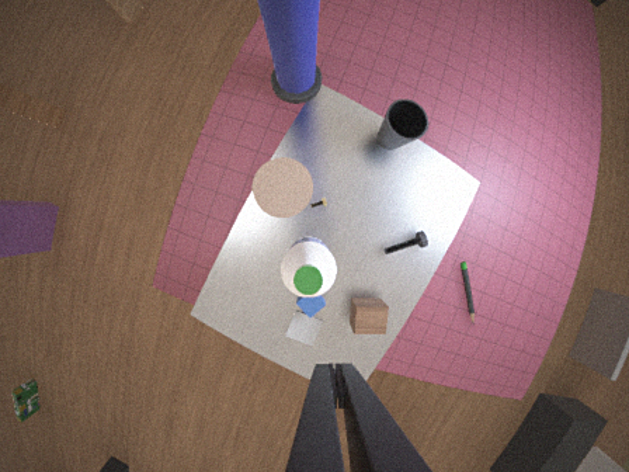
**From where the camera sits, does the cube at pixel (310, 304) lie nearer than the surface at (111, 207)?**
Yes.

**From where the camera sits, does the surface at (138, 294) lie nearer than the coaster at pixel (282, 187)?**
No.

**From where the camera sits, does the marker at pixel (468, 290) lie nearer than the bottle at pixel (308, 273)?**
No.

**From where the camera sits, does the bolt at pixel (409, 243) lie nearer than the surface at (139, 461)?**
Yes.

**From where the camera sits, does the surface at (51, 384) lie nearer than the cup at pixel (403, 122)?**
No.

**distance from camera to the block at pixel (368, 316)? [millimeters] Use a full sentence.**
The distance from the camera to the block at pixel (368, 316) is 455 millimeters.

